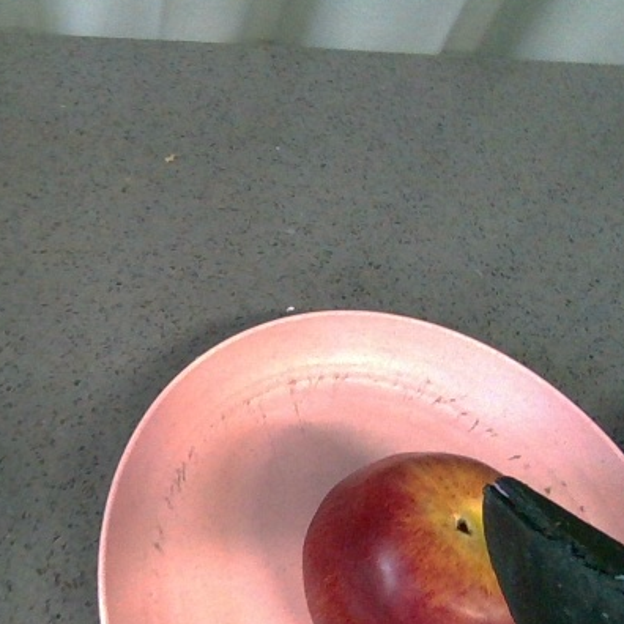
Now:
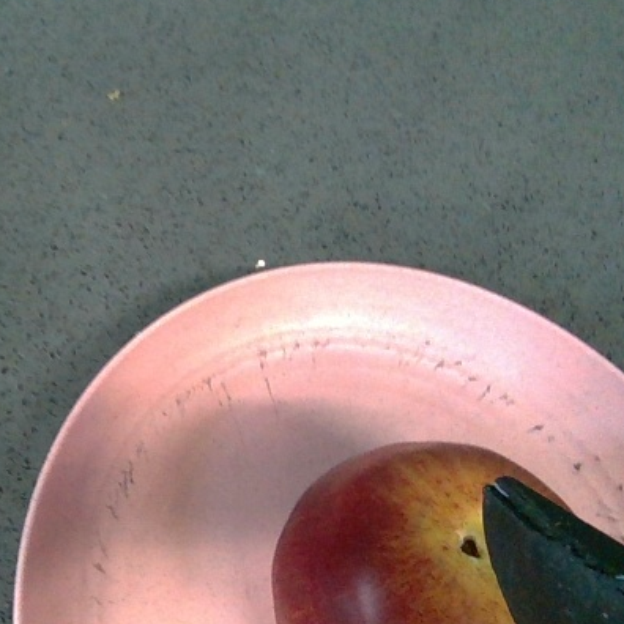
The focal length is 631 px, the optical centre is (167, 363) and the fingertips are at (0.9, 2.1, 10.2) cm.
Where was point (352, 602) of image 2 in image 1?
[372, 565]
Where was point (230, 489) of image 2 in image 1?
[265, 489]
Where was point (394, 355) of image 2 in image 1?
[400, 390]
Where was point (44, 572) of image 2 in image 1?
[118, 547]
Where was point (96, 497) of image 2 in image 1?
[156, 489]
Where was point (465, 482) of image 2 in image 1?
[460, 480]
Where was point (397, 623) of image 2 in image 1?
[408, 578]
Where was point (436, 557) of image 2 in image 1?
[438, 531]
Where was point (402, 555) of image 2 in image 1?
[412, 528]
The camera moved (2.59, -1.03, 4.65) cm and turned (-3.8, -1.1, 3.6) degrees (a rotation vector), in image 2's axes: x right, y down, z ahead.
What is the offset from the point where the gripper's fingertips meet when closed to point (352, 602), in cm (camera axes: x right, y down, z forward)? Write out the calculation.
Match in image 1: (372, 565)
Lens distortion: small
Without the rotation = (372, 565) rotated by (3.8, 1.1, -3.6) degrees = (392, 508)
Parallax in y = 508 − 602 = -94 px
Pixels from centre = 508 − 363 = 145 px
Depth = (focal length × move down − pixels from centre × move ahead) / parallax = (631 × (-1.03) − 145 × 4.65) / (-94) = (-649.93 − 674.25) / (-94) = -1324.18 / (-94) = 14.1 cm
Right of the camera = (x − centre x) × depth / focal length = (352 − 167) × 14.1 / 631 = 4.1 cm
Down from the camera = (y − centre y) × depth / focal length = (602 − 363) × 14.1 / 631 = 5.3 cm
Offset = (right, down, depth) − fingertips = (4.1, 5.3, 14.1) − (0.9, 2.1, 10.2) = (3.2, 3.2, 3.9) cm
Between the fingers? no
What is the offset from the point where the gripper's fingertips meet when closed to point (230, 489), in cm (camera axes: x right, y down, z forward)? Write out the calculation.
Match in image 1: (265, 489)
Lens distortion: small
Without the rotation = (265, 489) rotated by (3.8, 1.1, -3.6) degrees = (283, 440)
Parallax in x = 283 − 230 = 53 px
Pixels from centre = 283 − 167 = 116 px
Depth = (focal length × move right − pixels from centre × move ahead) / parallax = (631 × 2.59 − 116 × 4.65) / 53 = (1634.29 − 539.4) / 53 = 1094.89 / 53 = 20.7 cm
Right of the camera = (x − centre x) × depth / focal length = (230 − 167) × 20.7 / 631 = 2.1 cm
Down from the camera = (y − centre y) × depth / focal length = (489 − 363) × 20.7 / 631 = 4.1 cm
Offset = (right, down, depth) − fingertips = (2.1, 4.1, 20.7) − (0.9, 2.1, 10.2) = (1.2, 2.0, 10.5) cm
Between the fingers? no
